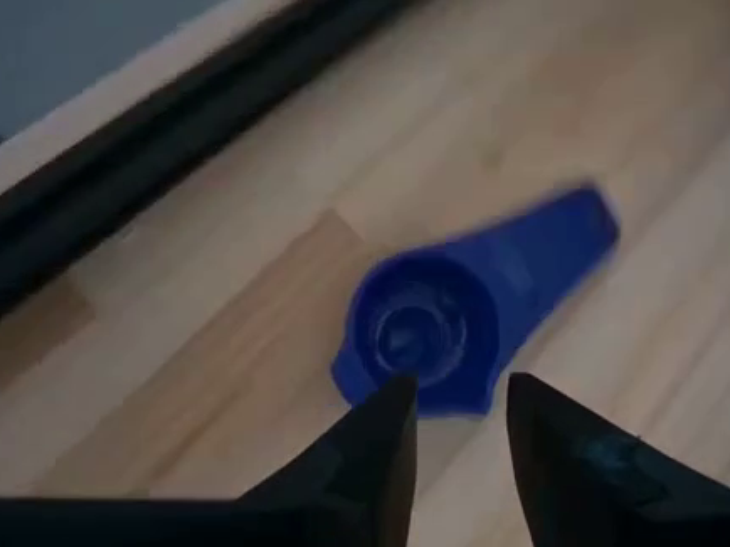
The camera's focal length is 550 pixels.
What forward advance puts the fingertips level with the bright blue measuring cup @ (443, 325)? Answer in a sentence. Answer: That'd be 7.6cm.
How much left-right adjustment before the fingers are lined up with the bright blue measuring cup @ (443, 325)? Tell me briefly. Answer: Something like 0.3cm left.
